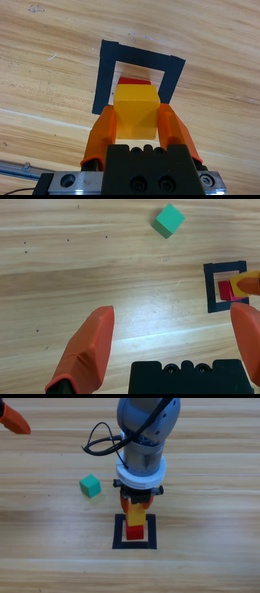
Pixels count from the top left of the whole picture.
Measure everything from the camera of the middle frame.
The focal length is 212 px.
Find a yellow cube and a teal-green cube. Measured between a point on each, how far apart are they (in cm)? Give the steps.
Yellow cube: at (235, 286), depth ≈ 39.6 cm
Teal-green cube: at (169, 220), depth ≈ 37.4 cm
Difference in the image plane ≈ 17.0 cm
Depth difference = 39.6 - 37.4 = 2.2 cm
Straight-line distance = √(difference in the image plane² + depth difference²) = √(17.0² + 2.2²) = 17.1 cm
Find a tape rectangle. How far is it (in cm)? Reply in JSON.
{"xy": [210, 287], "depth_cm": 44.1}
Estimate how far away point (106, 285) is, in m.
0.390
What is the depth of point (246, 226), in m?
0.457
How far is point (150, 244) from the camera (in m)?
0.408
